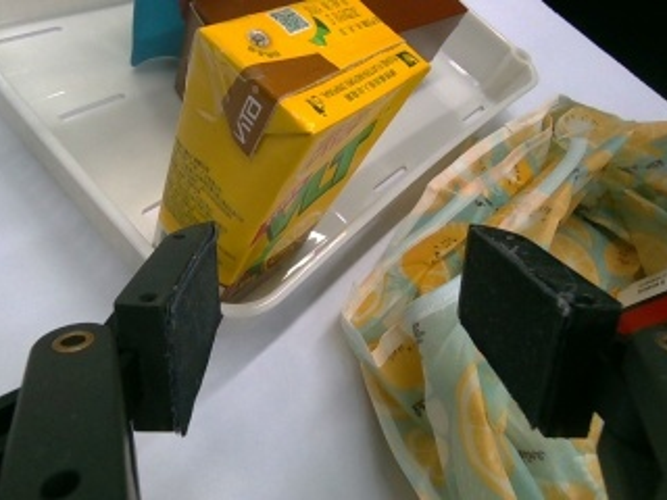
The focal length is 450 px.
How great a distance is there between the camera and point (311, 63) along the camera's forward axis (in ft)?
0.40

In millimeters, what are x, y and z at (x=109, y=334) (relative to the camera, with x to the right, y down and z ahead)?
(-35, 13, 67)

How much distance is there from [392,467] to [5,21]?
0.915 ft

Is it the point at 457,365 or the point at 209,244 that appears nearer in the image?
the point at 209,244

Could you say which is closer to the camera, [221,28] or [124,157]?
[221,28]

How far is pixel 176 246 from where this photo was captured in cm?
8.7

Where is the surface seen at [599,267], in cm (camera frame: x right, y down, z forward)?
(17.5, 1.2, 31.4)

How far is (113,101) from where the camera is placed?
219 millimetres

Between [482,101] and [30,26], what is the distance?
0.30 m

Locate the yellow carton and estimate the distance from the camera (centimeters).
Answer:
(282, 134), 11.4 centimeters

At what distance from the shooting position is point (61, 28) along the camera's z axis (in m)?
0.23

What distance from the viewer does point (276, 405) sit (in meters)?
0.18

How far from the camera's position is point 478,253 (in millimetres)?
99

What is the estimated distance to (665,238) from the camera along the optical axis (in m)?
0.30

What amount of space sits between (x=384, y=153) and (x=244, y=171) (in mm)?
171

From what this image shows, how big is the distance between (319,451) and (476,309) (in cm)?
11.3

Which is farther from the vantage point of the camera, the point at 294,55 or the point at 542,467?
the point at 542,467

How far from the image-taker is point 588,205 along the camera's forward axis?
12.91 inches
